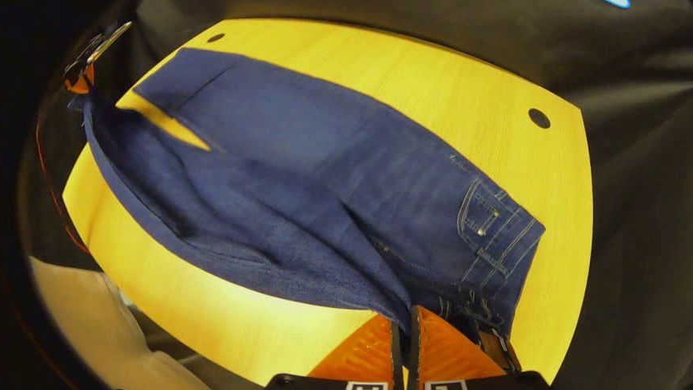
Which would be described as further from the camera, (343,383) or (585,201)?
(585,201)

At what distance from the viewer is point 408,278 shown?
0.278 meters

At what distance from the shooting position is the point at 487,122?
1.329 feet

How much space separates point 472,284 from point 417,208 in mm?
129

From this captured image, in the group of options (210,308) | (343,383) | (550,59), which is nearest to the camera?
(343,383)

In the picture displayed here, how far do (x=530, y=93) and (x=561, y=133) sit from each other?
137 millimetres

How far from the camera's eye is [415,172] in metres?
0.343

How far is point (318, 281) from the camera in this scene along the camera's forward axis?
0.857ft

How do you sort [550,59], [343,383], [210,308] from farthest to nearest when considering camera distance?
[550,59], [210,308], [343,383]

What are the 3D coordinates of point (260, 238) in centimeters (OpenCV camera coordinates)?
(-10.4, 5.6, 29.2)

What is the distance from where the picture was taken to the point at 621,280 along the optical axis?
0.331 m

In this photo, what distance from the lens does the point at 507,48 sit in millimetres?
425

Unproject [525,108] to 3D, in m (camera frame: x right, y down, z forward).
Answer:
(0.368, -0.220, 0.428)

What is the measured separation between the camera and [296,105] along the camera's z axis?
397 mm

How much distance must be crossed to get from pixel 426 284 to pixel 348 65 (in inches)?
19.08

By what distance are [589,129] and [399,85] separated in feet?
2.013

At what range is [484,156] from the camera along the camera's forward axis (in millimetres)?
371

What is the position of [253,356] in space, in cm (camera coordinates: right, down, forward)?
(-13.1, 22.0, 25.1)

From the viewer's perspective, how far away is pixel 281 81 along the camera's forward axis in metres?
0.432

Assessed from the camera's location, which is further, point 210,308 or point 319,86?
point 319,86

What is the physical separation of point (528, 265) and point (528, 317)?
0.285 feet

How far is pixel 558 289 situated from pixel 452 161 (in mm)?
281
